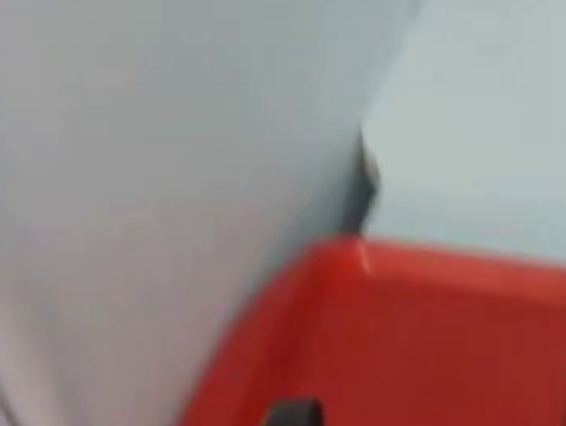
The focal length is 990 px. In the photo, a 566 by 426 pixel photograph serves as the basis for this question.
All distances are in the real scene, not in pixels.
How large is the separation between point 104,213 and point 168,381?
9.6 centimetres

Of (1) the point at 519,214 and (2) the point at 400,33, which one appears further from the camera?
(2) the point at 400,33

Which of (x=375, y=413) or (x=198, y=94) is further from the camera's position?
(x=375, y=413)

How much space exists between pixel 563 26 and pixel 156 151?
1.171ft

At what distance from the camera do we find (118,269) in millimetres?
339

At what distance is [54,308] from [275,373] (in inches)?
5.74

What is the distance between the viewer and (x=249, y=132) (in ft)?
1.391

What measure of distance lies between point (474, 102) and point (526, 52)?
0.058 meters

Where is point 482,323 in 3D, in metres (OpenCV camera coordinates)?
(0.092, 0.051, 0.456)

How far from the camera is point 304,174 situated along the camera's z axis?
0.496 metres

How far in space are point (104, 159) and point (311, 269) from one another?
16.8 centimetres

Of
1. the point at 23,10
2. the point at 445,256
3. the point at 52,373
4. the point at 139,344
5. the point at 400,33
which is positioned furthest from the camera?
the point at 400,33

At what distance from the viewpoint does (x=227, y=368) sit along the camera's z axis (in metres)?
0.419

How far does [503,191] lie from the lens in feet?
1.696

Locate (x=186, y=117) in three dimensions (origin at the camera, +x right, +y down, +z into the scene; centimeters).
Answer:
(-3.5, -3.5, 36.7)

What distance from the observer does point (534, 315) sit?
0.456m

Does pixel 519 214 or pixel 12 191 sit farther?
pixel 519 214

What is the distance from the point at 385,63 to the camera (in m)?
0.588

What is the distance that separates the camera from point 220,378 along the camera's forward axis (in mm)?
416

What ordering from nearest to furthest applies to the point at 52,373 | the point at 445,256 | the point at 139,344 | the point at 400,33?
the point at 52,373
the point at 139,344
the point at 445,256
the point at 400,33

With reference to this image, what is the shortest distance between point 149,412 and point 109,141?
0.382ft

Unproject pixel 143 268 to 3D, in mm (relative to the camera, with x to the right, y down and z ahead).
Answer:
(-49, 19, 356)

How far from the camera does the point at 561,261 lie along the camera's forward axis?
0.479 metres
